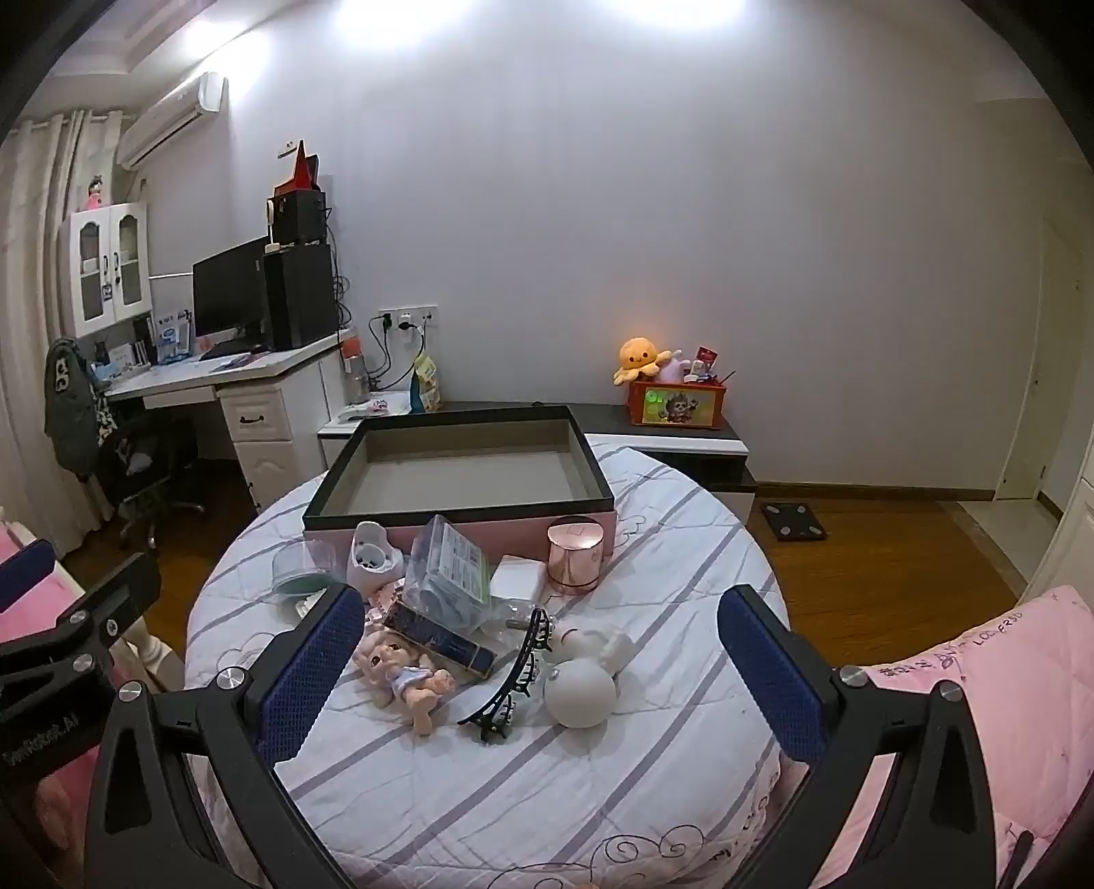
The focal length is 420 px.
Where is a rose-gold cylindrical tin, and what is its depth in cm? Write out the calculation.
Position in the image: (575, 560)
Opposite edges: (576, 515), (576, 594)
Size in pixels = 594 − 515 = 79 px
True size ≈ 6.6 cm
Distance = focal length × true size / size in pixels = 420 × 6.6 / 79 = 35.1 cm
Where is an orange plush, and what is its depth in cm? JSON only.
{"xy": [640, 356], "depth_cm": 135.4}
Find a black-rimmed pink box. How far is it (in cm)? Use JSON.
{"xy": [499, 473], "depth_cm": 51.0}
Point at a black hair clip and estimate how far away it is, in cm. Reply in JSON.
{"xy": [491, 717], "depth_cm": 22.7}
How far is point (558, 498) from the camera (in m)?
0.460
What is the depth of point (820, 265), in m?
1.247
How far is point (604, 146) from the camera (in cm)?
116.0
